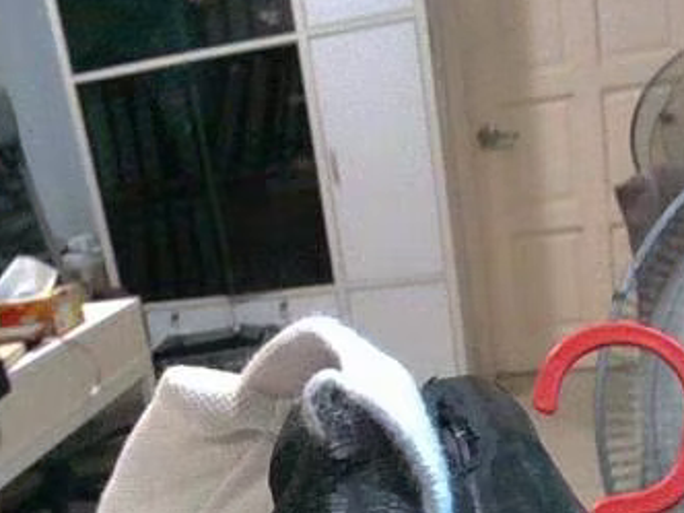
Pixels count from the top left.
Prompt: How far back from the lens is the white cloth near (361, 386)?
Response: 7.3cm

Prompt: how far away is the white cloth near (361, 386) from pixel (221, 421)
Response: 3.8cm

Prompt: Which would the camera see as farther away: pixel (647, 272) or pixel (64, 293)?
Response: pixel (64, 293)

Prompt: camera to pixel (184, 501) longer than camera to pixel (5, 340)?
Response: no

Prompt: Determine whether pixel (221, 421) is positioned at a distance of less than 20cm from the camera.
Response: yes

